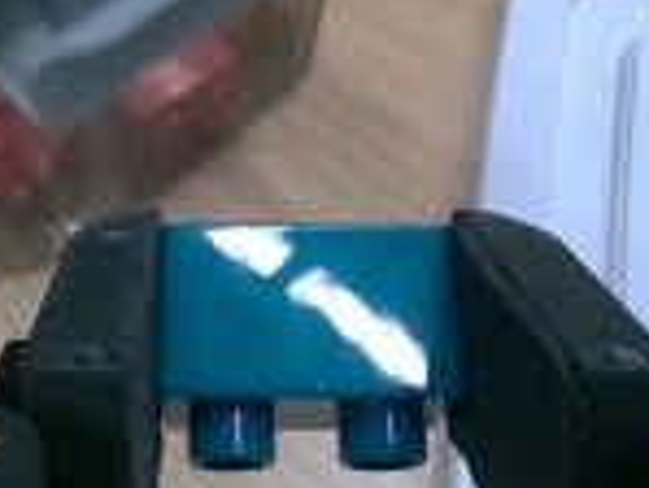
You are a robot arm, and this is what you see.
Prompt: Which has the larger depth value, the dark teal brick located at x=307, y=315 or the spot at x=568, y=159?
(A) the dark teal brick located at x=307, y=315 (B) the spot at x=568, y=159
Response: (B)

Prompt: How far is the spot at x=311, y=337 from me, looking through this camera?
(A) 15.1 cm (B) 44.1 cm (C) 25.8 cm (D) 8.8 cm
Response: (D)

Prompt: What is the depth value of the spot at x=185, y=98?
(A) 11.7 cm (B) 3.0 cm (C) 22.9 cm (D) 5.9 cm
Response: (C)

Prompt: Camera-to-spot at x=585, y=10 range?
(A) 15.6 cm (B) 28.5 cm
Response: (B)

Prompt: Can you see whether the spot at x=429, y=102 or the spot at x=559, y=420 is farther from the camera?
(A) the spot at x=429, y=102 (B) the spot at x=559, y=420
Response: (A)

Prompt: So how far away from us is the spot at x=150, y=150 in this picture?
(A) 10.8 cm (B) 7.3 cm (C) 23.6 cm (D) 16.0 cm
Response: (C)

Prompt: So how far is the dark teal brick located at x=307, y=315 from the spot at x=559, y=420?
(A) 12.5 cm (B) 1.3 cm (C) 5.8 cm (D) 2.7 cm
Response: (D)

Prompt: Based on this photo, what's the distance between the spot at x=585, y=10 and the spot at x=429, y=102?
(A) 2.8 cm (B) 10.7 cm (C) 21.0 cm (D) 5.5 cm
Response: (D)

